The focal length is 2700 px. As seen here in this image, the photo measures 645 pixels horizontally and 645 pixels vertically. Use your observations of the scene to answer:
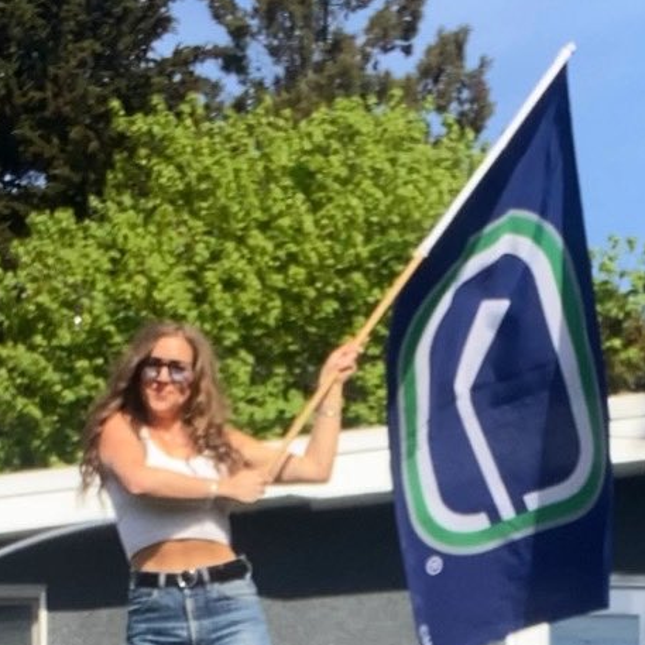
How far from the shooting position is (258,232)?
31439mm

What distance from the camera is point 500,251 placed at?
6819mm

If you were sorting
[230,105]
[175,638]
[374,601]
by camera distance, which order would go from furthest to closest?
[230,105] → [374,601] → [175,638]

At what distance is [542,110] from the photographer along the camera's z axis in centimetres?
694

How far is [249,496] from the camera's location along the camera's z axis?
5932mm

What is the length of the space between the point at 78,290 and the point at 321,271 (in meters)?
2.79

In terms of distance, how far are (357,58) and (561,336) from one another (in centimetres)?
3253

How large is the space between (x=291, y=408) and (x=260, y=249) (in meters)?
2.16

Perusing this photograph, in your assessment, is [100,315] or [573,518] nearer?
[573,518]

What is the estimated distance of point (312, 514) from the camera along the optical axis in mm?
12511

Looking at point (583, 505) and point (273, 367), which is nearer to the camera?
point (583, 505)

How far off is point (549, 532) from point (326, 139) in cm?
2636

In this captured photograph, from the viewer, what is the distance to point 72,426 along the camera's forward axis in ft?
102

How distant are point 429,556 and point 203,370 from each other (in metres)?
0.89

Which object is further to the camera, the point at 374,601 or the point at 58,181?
the point at 58,181

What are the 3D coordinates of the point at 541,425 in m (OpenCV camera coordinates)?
(0.54, 0.26, 6.72)

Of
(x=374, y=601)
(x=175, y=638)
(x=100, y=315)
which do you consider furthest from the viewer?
(x=100, y=315)

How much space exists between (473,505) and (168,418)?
95 centimetres

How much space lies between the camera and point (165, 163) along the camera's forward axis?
3212 cm

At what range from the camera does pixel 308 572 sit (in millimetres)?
12517

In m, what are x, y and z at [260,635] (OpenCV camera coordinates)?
(-0.14, 0.70, 6.06)

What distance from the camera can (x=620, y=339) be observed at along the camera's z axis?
114ft

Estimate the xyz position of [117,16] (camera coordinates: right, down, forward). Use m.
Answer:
(-2.61, -3.91, 34.79)
